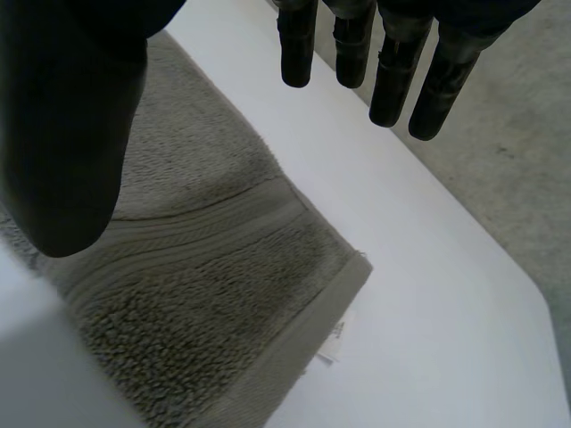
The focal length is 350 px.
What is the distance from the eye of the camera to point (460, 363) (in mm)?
306

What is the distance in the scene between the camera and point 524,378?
365 mm

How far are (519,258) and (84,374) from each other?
681 millimetres

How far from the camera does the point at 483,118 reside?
573 mm

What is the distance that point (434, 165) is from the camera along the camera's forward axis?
0.633 meters

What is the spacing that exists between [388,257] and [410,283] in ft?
0.105

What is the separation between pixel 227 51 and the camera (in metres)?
0.420

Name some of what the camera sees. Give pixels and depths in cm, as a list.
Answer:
- small white label (332, 342): 22.9 cm

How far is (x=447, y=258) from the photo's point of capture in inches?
16.82

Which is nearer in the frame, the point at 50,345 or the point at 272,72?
the point at 50,345

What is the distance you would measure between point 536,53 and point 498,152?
15.1 centimetres

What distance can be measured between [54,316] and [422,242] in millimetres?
370

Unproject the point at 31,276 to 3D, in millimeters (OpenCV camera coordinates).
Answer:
(-108, 28, 150)

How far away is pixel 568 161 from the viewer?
533 mm

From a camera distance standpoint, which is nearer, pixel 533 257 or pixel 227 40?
pixel 227 40

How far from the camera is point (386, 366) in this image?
245 mm

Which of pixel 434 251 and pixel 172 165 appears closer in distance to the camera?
pixel 172 165

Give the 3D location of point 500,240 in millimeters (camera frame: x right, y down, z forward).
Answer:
(384, 52, 615)
